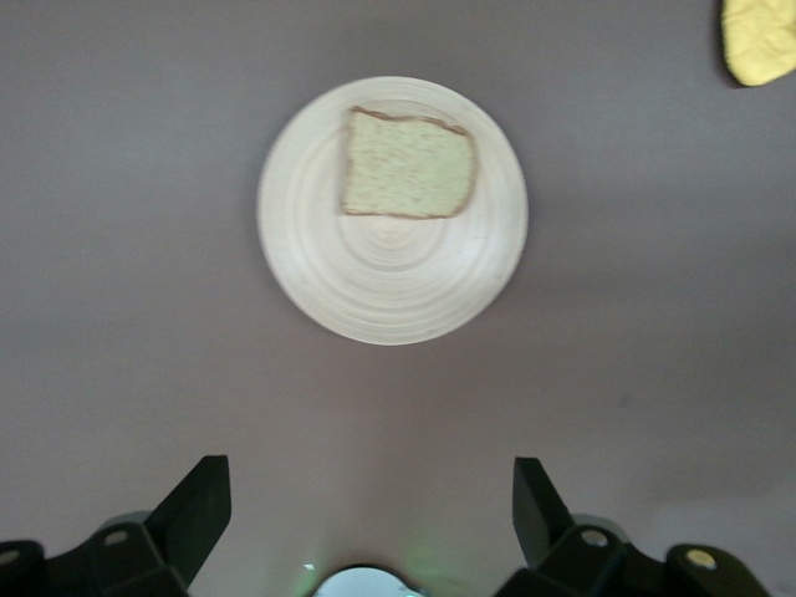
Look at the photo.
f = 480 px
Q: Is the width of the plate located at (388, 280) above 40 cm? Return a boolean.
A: false
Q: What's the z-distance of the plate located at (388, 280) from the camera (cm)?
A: 59.5 cm from the camera.
